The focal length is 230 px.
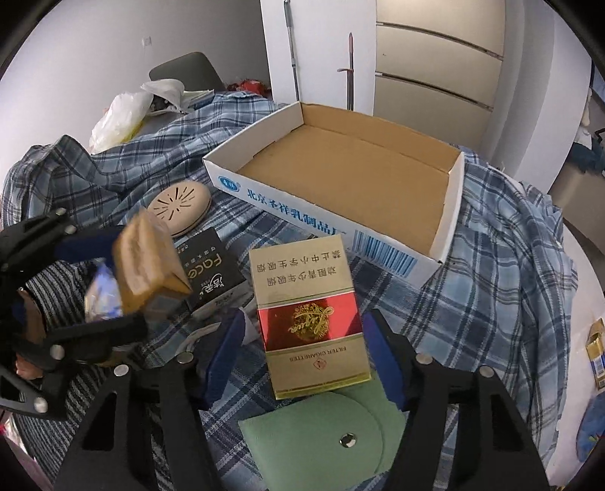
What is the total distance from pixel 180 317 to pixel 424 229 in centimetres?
23.0

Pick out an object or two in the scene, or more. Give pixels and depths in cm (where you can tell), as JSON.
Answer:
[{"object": "box", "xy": [321, 219], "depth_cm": 17.6}, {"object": "beige round perforated case", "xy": [182, 206], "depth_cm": 22.1}, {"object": "plastic bag", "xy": [121, 113]}, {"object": "green snap pouch", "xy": [325, 438], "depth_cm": 10.5}]

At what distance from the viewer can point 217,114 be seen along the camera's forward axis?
351 millimetres

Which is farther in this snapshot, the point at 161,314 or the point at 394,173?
the point at 394,173

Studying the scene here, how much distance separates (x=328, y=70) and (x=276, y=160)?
1.489 meters

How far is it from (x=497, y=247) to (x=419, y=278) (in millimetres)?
123

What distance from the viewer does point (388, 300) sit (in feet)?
0.536

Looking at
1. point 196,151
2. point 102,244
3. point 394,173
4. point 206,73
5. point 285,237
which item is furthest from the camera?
point 206,73

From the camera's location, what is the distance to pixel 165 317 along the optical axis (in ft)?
0.310

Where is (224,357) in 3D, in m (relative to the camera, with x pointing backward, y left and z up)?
(-0.084, 0.032, -0.043)

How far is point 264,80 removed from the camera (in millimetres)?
2788

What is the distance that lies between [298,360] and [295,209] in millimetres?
116

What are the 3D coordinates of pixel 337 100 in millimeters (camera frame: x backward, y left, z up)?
(-1387, -251, 1082)

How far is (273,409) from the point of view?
123 mm

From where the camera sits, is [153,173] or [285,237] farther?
[153,173]

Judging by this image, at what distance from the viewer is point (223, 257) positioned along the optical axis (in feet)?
0.551

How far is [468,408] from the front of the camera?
50mm

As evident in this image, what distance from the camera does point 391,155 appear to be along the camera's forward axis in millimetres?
268
